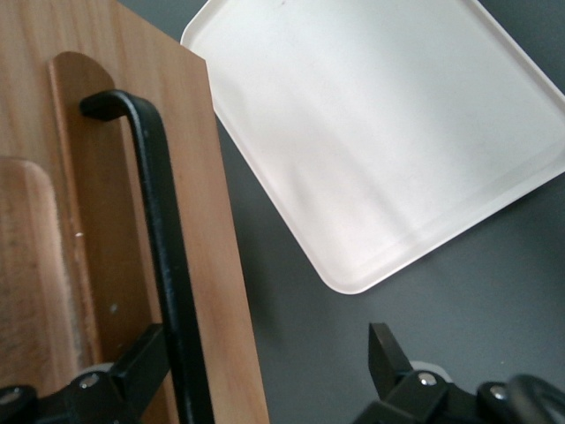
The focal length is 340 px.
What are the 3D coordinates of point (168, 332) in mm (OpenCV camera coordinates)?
(-42, 43, 121)

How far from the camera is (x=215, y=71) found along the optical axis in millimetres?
419

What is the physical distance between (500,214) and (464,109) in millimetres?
103

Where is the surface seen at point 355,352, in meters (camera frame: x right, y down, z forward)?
(0.075, 0.152, 0.368)

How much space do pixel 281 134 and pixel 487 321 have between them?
284mm

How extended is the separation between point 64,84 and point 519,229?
0.35 meters

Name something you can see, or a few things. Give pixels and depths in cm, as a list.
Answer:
- handle (163, 256): 12.2 cm

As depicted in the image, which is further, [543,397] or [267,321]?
[267,321]

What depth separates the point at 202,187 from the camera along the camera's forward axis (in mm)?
214

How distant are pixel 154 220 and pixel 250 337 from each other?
0.451ft

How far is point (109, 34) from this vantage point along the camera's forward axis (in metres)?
0.16

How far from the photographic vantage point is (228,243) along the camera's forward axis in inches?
9.05

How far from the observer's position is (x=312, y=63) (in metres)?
0.37

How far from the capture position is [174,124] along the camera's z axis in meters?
0.20

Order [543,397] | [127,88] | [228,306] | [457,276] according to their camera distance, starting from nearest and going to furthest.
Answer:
[543,397] < [127,88] < [228,306] < [457,276]

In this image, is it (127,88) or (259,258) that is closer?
(127,88)

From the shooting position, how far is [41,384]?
115 millimetres

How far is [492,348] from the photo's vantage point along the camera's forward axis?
31.7 centimetres
